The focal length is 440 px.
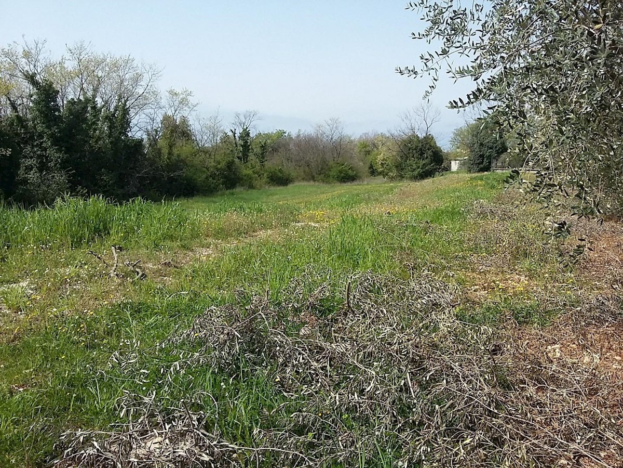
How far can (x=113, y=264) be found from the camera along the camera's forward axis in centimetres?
642

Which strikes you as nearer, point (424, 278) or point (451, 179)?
point (424, 278)

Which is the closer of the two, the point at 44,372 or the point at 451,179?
the point at 44,372

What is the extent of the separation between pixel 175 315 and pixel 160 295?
0.65m

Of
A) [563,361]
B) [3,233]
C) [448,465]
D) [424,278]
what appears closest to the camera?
[448,465]

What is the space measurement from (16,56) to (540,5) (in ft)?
109

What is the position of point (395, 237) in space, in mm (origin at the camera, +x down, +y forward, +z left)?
(68, 7672, -1469)

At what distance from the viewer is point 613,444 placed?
2516mm

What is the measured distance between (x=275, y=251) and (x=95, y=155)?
1931cm

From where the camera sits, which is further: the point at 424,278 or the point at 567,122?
the point at 424,278

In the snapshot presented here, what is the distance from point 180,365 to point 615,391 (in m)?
3.10

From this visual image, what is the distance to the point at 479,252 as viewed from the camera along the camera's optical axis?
6.98 meters

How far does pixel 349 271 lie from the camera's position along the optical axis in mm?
5719

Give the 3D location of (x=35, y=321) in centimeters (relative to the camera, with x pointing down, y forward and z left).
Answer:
(88, 441, 278)

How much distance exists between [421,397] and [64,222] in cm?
729

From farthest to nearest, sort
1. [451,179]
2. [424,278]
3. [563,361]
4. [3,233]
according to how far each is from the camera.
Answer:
[451,179] > [3,233] > [424,278] > [563,361]

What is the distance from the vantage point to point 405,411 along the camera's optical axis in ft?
8.98

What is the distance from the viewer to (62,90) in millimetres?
29797

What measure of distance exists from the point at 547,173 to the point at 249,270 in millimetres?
3958

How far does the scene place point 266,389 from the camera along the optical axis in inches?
119

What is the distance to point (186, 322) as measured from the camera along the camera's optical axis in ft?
13.8

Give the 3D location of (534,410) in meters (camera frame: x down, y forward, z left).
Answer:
(1.11, 2.76, -1.41)

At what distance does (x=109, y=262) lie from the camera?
664 cm
